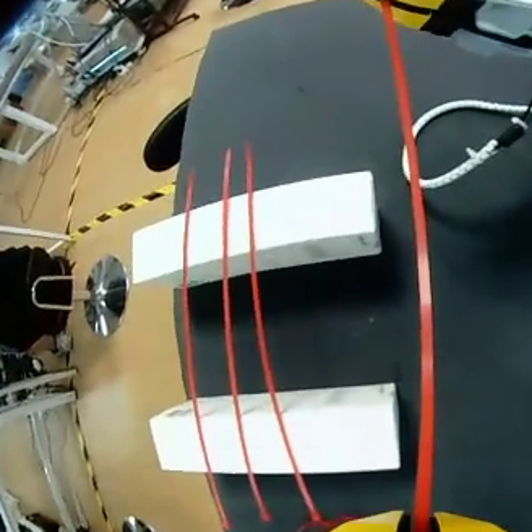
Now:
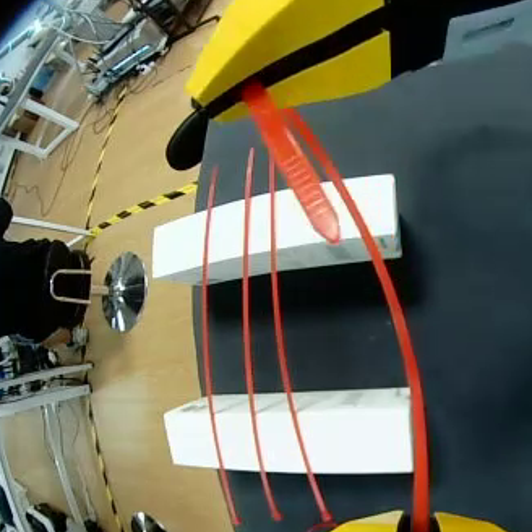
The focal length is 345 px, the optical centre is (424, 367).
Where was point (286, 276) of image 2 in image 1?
[265, 276]
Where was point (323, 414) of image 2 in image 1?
[308, 413]
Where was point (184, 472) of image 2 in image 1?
[172, 477]
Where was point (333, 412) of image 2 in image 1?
[318, 411]
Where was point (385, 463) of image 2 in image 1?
[371, 460]
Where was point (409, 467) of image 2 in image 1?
[396, 464]
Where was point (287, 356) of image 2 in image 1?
[270, 356]
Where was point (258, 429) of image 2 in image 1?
[244, 431]
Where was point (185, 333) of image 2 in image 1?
[168, 335]
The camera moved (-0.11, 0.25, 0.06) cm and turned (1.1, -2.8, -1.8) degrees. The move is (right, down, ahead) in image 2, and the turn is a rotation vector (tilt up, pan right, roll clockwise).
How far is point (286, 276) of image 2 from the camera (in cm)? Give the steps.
In image 1: (265, 276)
Lens distortion: too large to triangulate
Depth by eye ≈ 39.7 cm
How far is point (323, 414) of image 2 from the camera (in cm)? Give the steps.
In image 1: (308, 413)
Lens distortion: too large to triangulate
Depth by eye ≈ 30.5 cm
